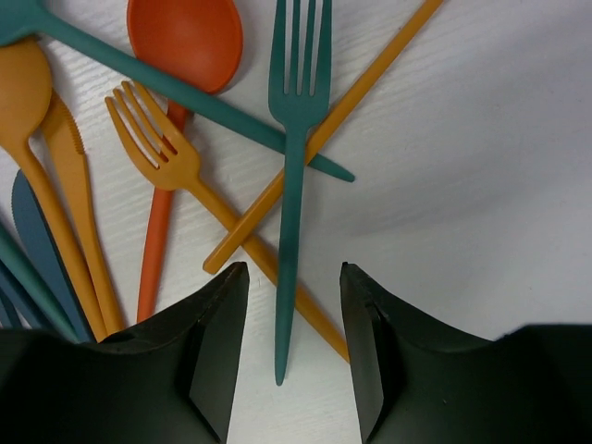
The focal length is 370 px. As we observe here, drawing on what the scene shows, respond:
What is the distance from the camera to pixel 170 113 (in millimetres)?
142

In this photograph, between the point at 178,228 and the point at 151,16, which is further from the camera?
the point at 178,228

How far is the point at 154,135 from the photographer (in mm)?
142

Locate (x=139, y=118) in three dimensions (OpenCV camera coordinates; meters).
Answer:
(-0.062, -0.041, 0.146)

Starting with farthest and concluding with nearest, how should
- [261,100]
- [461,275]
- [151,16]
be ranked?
[461,275], [261,100], [151,16]

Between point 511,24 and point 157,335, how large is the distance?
0.525 ft

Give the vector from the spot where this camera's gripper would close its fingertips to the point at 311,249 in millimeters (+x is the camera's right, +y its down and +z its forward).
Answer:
(8, -8, 18)

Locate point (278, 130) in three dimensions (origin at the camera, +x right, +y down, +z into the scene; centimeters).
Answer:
(-0.6, -3.6, 14.6)

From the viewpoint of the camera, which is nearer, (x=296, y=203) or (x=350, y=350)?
(x=350, y=350)

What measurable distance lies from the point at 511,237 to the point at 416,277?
46mm

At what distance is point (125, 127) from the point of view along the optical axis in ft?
0.471

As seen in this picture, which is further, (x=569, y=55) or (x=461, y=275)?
(x=461, y=275)

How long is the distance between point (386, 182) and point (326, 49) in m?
0.059

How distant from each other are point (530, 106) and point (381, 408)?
13.4cm

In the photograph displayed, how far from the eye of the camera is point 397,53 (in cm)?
13.7

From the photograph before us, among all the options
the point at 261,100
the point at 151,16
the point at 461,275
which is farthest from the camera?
the point at 461,275

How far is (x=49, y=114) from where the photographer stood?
5.70 inches

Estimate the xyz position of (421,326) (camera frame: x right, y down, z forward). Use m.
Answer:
(0.028, 0.023, 0.080)

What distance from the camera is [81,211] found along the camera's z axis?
6.27 inches

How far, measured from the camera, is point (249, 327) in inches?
7.13

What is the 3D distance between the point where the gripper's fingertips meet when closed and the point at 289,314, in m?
0.034

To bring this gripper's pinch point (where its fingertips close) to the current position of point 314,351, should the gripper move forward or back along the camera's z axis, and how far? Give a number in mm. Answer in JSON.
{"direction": "forward", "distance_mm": 37}

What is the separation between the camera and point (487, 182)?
0.156 meters

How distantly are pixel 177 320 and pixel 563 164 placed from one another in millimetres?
165

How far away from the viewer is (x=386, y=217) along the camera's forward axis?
0.162 m

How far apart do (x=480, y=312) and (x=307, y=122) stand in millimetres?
126

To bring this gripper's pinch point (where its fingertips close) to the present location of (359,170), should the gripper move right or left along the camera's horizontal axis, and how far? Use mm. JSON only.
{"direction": "right", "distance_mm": 28}
